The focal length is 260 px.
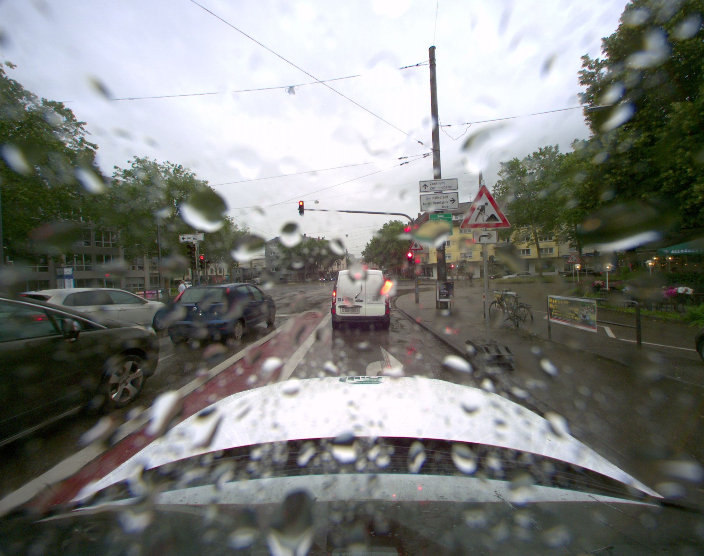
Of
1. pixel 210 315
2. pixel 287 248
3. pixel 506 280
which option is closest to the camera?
pixel 210 315

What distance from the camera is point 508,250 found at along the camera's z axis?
2108 inches

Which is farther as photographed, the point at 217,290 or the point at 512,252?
the point at 512,252

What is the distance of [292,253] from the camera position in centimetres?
7807

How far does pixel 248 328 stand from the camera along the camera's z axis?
6.36m

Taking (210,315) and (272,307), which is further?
(272,307)

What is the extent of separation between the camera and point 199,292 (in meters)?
6.16

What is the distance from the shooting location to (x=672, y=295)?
9848mm

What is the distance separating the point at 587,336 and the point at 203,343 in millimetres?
9727

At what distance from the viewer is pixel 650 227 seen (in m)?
14.7

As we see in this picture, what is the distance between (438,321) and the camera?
8.47m

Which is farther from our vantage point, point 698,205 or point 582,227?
point 582,227

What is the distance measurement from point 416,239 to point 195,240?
42.4 feet

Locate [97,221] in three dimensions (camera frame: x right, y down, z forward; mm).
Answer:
(-38118, -7931, 38626)

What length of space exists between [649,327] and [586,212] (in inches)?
668

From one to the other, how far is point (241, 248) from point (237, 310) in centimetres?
7676

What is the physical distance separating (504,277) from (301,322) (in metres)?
34.9

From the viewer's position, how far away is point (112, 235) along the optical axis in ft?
128

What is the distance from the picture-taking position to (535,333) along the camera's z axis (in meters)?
6.78

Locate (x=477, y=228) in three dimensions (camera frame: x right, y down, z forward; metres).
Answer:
(2.02, -0.80, 4.42)

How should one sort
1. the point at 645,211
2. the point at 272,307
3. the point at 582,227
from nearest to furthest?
the point at 272,307 < the point at 645,211 < the point at 582,227

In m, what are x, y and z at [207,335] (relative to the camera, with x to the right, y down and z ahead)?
(-3.42, 1.34, 6.05)

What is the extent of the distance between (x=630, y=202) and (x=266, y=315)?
19.4m
